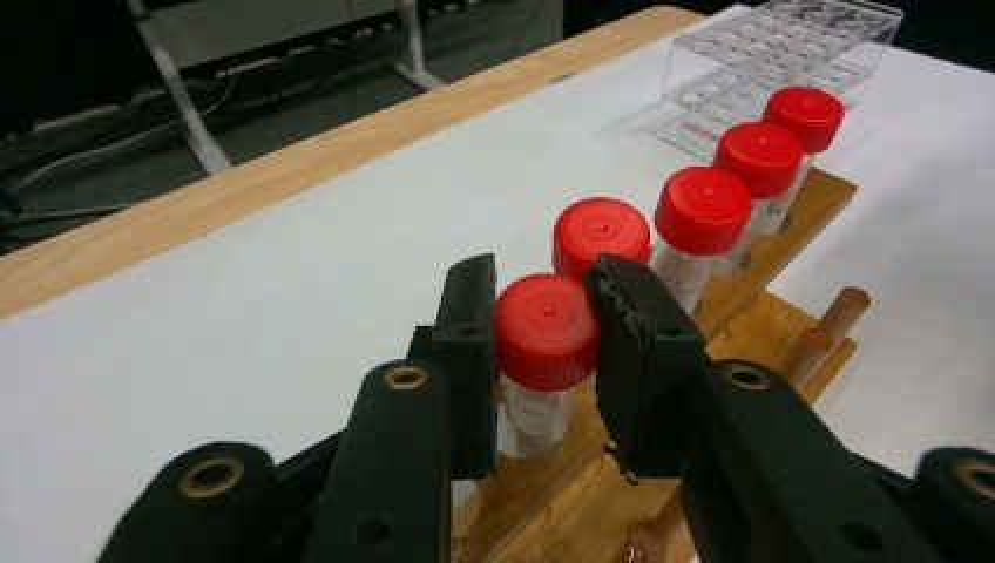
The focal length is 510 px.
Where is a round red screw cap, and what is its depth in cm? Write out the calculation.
Location: (601, 228)
Edges: (555, 248), (645, 221)
Apparent size = √((645 − 555)² + (248 − 221)²) = 94 px
Actual size ≈ 2.0 cm
Distance from the camera = focal length × actual size ÷ apparent size = 510 × 2.0 ÷ 94 = 10.9 cm
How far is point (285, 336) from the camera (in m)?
0.26
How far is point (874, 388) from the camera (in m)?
0.23
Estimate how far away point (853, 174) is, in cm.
34.7
